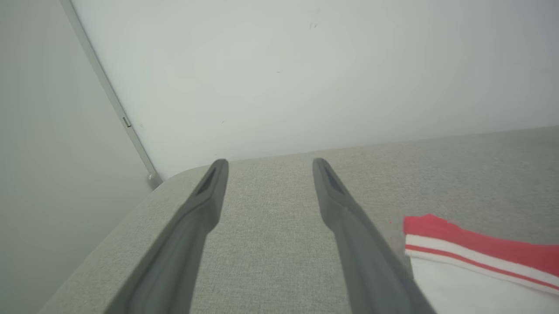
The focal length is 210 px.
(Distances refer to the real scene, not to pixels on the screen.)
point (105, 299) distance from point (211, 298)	141 mm
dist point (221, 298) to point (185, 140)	643 mm
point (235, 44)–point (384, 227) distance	560 mm
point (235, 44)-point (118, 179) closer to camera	point (235, 44)
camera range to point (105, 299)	237 mm
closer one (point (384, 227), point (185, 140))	point (384, 227)
